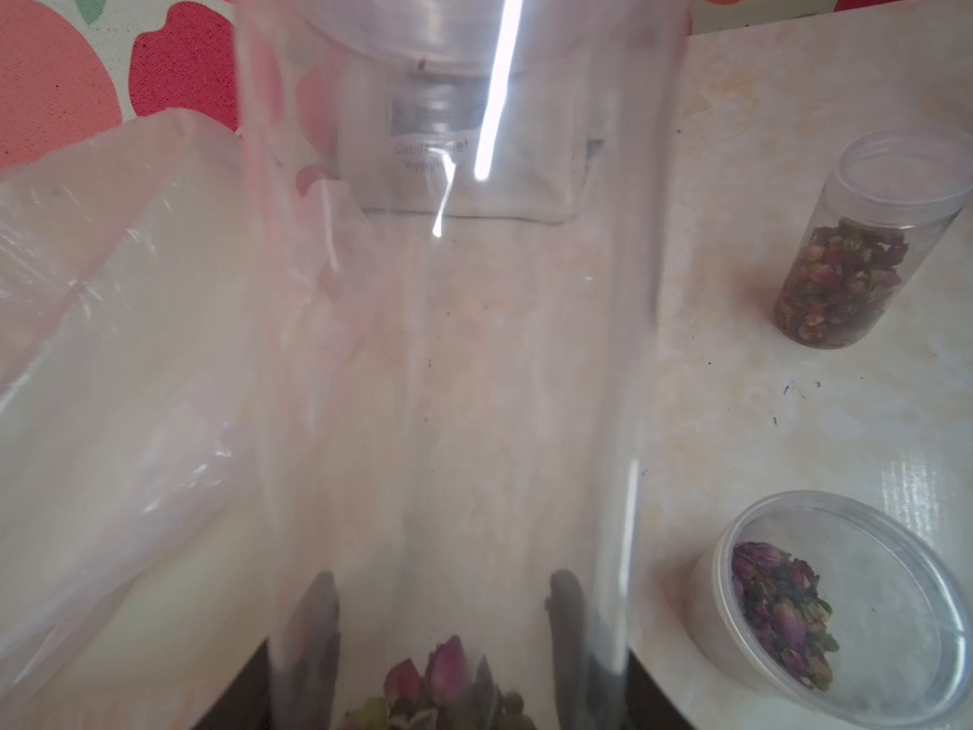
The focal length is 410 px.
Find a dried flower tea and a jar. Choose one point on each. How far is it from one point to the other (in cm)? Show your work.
Dried flower tea: pixel (842, 280), depth ≈ 24.1 cm
Jar: pixel (907, 173), depth ≈ 20.3 cm
Offset in the image plane ≈ 4.3 cm
Depth offset = 24.1 - 20.3 = 3.8 cm
Distance = √(offset in the image plane² + depth offset²) = √(4.3² + 3.8²) = 5.7 cm
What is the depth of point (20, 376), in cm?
9.6
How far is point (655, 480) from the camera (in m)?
0.28
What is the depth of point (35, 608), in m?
0.10
